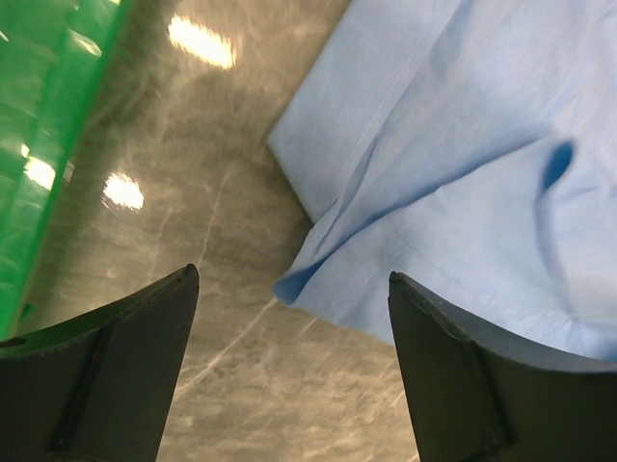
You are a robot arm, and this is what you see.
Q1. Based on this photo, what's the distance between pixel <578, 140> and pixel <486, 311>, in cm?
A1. That's roughly 12.6 centimeters.

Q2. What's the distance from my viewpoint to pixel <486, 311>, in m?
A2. Roughly 0.266 meters.

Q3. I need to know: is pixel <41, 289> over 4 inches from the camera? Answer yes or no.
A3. yes

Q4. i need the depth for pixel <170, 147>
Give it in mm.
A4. 180 millimeters from the camera.

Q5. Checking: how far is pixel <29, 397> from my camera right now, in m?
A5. Approximately 0.061 meters.

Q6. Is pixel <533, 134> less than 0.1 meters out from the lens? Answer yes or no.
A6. no

